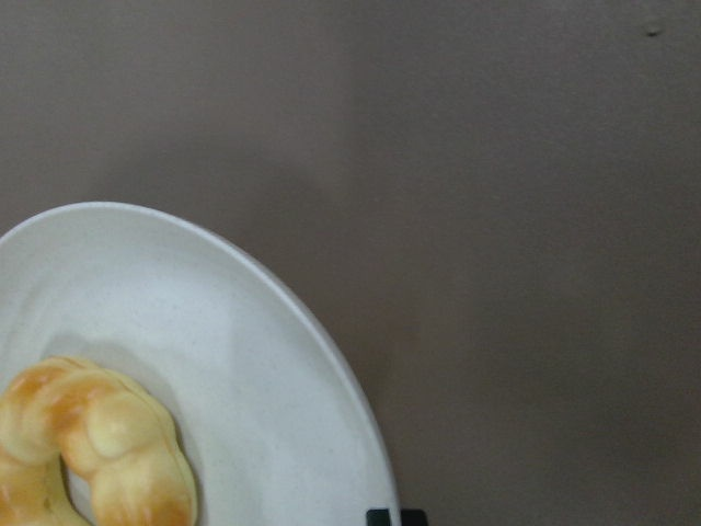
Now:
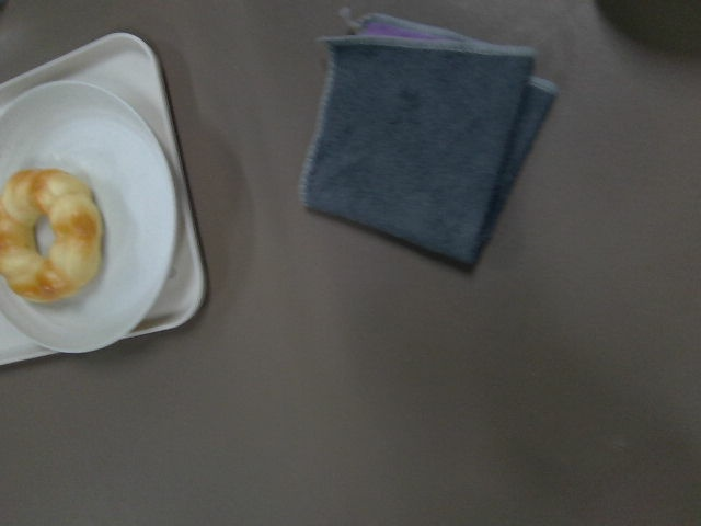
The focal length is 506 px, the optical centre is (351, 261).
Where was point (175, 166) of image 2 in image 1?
out of view
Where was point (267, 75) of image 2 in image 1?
out of view
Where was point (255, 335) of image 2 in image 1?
out of view
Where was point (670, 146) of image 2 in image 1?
out of view
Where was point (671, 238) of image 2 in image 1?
out of view
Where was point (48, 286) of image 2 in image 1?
out of view
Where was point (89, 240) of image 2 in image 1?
out of view
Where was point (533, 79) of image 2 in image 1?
out of view
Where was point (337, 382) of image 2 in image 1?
out of view
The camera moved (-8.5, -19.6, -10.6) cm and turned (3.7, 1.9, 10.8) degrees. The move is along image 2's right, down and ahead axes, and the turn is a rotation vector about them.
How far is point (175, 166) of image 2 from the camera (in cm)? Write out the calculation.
Same point in image 1: out of view, so can't triangulate
Estimated depth ≈ 36.7 cm
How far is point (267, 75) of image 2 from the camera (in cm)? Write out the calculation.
Same point in image 1: out of view, so can't triangulate
Estimated depth ≈ 34.5 cm
